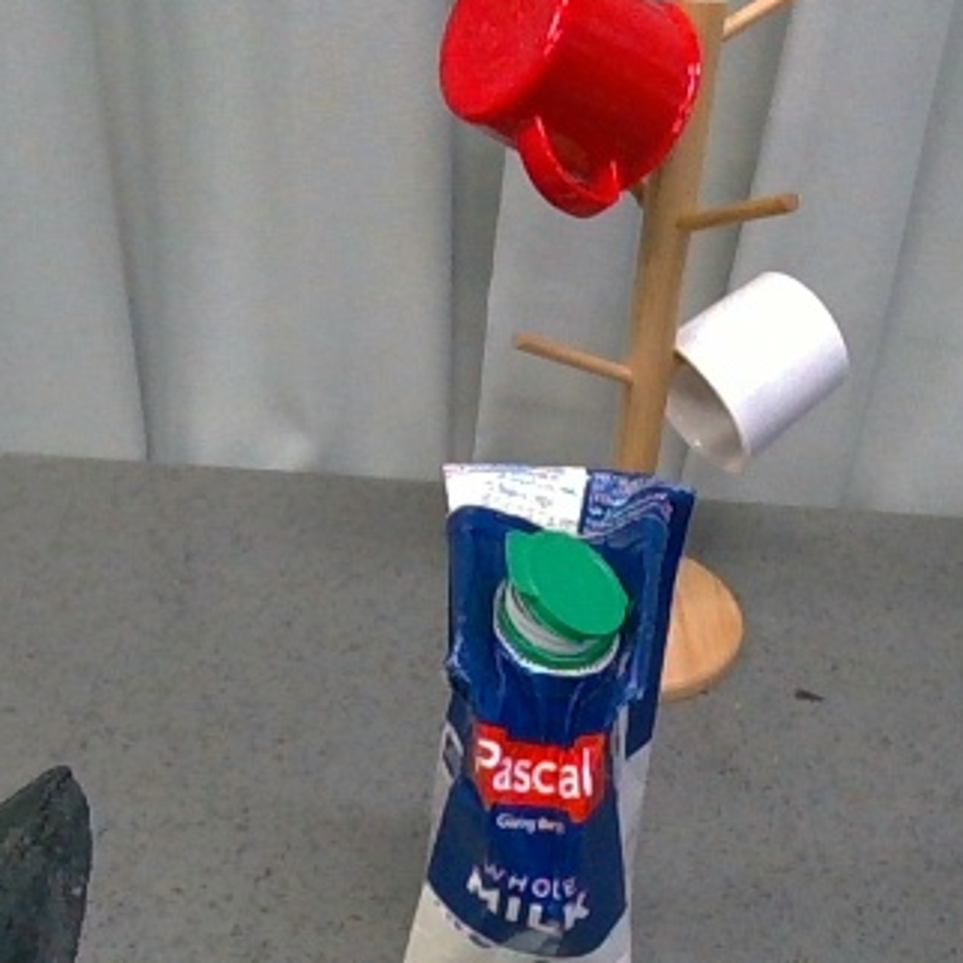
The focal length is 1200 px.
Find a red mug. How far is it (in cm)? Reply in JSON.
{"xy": [578, 67], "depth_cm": 39.9}
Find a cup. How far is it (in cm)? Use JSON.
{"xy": [764, 354], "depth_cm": 51.3}
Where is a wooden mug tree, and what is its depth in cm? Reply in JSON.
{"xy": [704, 620], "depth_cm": 59.1}
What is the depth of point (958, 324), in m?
0.66
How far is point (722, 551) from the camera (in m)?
0.67
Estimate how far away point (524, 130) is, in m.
0.41
